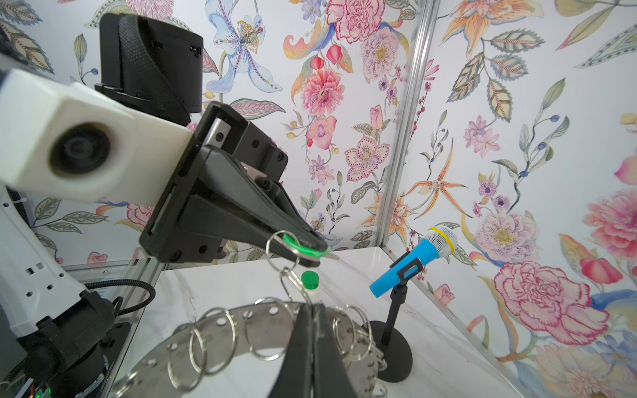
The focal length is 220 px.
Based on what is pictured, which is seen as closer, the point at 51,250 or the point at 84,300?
the point at 84,300

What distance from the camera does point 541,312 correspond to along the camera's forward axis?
1.424ft

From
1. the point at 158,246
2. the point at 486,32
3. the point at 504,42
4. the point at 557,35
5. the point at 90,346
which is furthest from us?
the point at 486,32

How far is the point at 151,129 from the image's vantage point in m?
0.114

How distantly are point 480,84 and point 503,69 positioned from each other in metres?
0.049

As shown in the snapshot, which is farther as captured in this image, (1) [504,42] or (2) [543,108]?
(1) [504,42]

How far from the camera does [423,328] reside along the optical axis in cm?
52.9

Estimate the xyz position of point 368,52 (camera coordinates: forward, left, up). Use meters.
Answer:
(0.653, -0.170, 0.372)

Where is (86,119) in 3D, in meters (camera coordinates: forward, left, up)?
(0.073, 0.074, 0.021)

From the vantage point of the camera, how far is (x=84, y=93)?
79 millimetres

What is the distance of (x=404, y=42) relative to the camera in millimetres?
673

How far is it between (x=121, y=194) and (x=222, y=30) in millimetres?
572

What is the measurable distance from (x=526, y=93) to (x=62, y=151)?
26.34 inches

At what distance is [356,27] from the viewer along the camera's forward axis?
2.037 feet

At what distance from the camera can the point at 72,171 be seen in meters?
0.078

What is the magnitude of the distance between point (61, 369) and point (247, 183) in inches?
16.48

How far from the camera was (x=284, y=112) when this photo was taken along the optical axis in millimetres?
642

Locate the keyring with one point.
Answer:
(259, 327)
